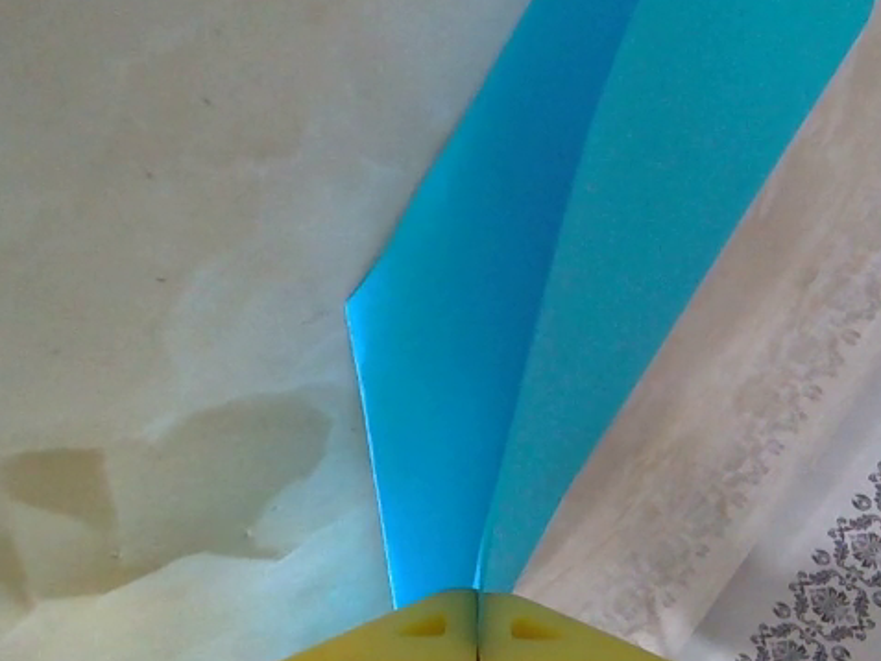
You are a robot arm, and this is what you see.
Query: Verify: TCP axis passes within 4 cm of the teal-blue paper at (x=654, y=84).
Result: no
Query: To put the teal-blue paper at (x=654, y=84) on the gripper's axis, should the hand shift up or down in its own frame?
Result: up
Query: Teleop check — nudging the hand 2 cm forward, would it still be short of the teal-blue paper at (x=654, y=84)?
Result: yes
